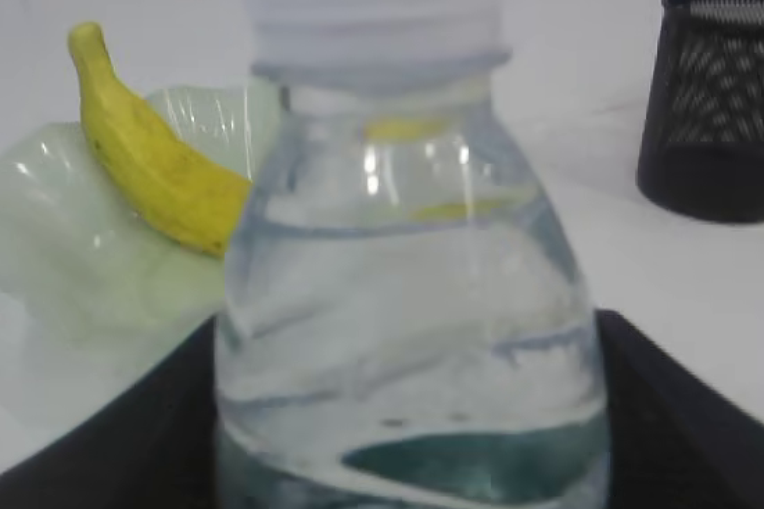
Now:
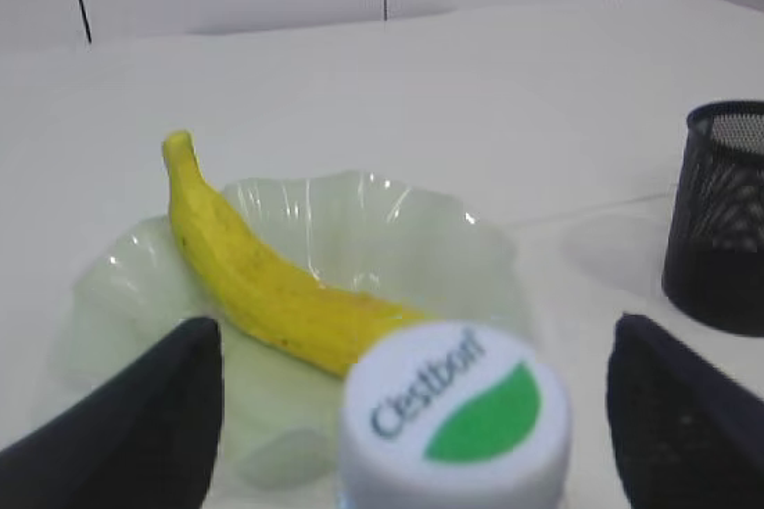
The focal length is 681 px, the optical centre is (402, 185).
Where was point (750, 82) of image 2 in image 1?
hidden
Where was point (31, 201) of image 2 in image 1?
out of view
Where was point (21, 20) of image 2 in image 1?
out of view
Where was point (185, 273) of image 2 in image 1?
[103, 184]
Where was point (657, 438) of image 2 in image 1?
on the gripper
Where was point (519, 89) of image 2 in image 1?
[482, 19]
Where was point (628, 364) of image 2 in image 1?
on the gripper
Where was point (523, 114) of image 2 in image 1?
[487, 40]
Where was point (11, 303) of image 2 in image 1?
out of view
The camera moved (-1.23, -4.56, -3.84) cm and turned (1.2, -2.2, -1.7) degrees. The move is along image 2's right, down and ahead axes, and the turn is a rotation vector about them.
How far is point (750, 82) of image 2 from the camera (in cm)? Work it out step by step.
Same point in image 1: hidden, so can't triangulate
Depth by eye ≈ 70.7 cm
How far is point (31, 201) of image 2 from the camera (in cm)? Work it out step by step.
Same point in image 1: out of view, so can't triangulate
Depth by eye ≈ 49.8 cm
